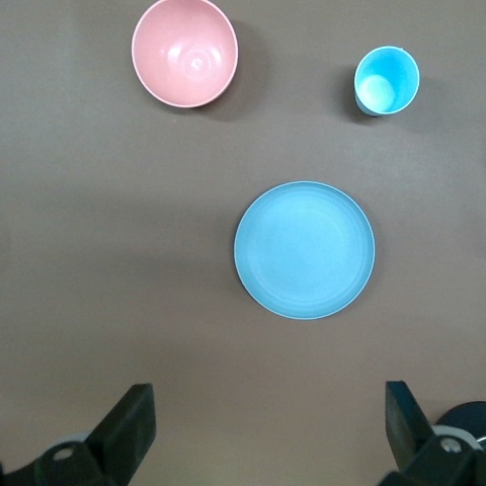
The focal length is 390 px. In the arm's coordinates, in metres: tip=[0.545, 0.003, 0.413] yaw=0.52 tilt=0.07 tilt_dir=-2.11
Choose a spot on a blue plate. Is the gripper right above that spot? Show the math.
Blue plate: at (305, 245)
Where the gripper would land: (303, 243)
Error right in the picture ≈ 0.002 m
Error up in the picture ≈ -0.004 m
Picture right, in the arm's axes = (cos(yaw), sin(yaw)) = (cos(0.52), sin(0.52)) = (0.868, 0.497)
Picture up, in the arm's axes = (-sin(yaw), cos(yaw)) = (-0.497, 0.868)
Move = error right × picture right + error up × picture up = 0.002 × (0.868, 0.497) + (-0.004) × (-0.497, 0.868) = (0.004, -0.002) m
Target = tip + move = (0.545, 0.003) + (0.004, -0.002) = (0.549, 0.001) m
Distance to move = √(0.004² + (-0.002)²) = 0.004 m
Lined up (within 0.02 m)? 0.004 < 0.02, so yes
